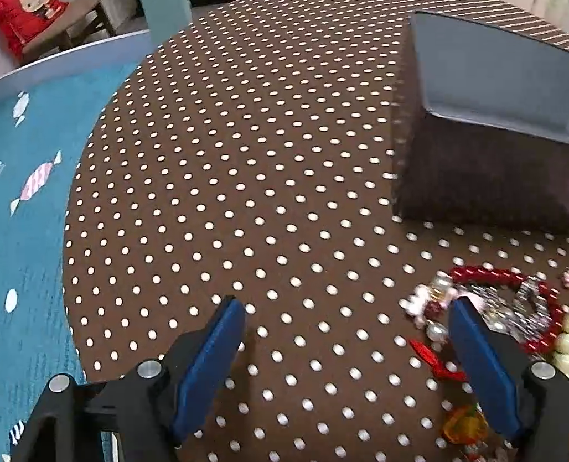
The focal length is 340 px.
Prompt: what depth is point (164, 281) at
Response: 6.1 inches

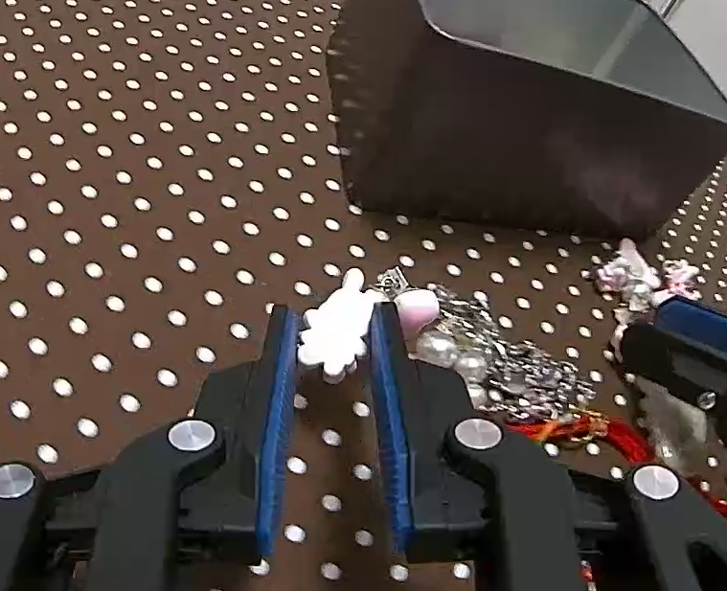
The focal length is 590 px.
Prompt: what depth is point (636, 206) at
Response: 8.4 inches

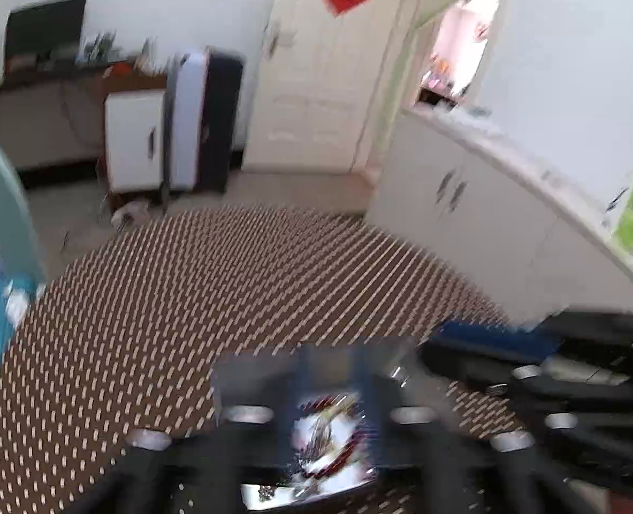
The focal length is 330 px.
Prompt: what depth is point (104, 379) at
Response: 8.3 inches

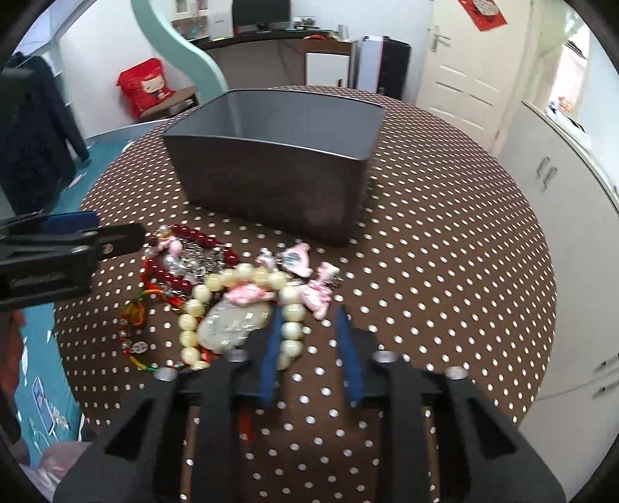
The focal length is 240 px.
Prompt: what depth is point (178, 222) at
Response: 6.8 inches

